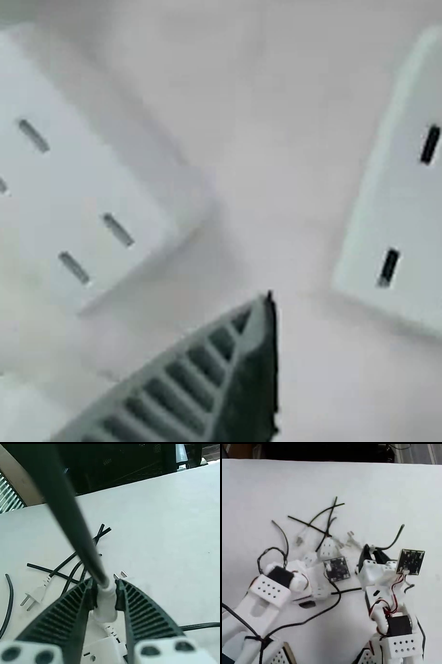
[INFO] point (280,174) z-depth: 16.7 cm
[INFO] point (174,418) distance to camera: 10.2 cm
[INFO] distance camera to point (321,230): 16.7 cm
